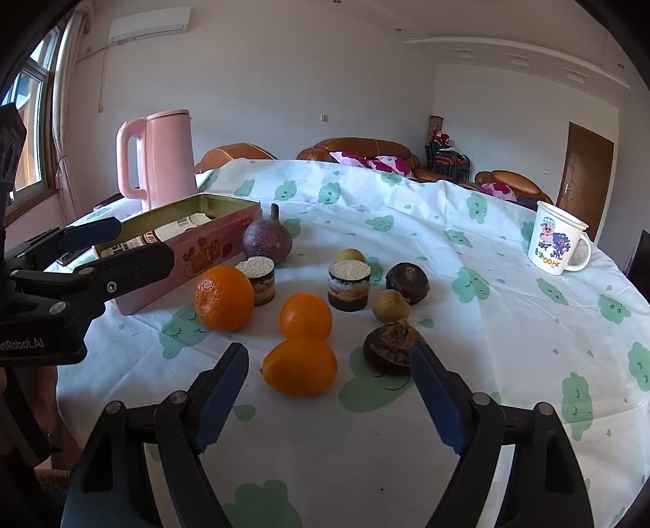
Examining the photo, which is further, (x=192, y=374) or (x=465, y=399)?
(x=192, y=374)

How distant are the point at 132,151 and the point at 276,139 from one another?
1.57 meters

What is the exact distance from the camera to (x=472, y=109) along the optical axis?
304.1 cm

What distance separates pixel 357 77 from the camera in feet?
8.26

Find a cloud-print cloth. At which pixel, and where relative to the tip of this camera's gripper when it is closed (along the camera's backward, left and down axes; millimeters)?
(487, 325), offset (-49, -134, 2)

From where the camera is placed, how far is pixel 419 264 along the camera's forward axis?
271 millimetres

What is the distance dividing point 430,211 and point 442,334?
0.977 feet

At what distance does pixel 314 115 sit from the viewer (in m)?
2.51

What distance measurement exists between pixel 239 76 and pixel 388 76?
7.495 feet

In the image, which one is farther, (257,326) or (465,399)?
(257,326)

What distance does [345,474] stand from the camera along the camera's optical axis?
0.09 m

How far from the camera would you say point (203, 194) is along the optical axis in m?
0.34

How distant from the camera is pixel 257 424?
0.11m

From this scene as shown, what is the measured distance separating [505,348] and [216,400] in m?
0.20

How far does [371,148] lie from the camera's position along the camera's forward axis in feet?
9.52

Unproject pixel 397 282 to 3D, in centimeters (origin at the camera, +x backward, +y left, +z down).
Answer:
(-20.3, -5.8, 0.3)

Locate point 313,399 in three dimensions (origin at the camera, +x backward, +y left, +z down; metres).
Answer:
(-0.131, 0.008, 0.068)
